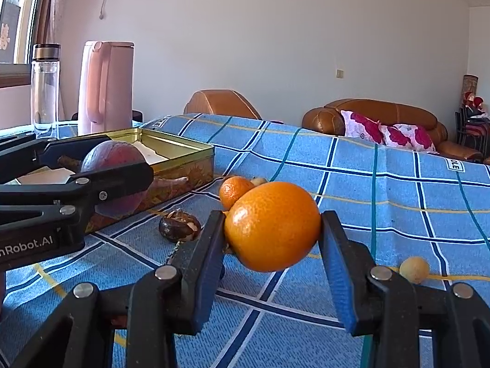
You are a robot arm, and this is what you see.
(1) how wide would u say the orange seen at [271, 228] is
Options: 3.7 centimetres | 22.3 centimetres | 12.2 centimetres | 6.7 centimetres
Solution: 3.7 centimetres
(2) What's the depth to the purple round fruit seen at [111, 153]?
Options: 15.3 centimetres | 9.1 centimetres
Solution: 15.3 centimetres
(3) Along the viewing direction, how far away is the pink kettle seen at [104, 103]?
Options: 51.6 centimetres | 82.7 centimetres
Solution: 51.6 centimetres
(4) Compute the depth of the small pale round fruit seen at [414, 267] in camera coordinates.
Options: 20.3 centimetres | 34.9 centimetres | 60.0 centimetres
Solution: 20.3 centimetres
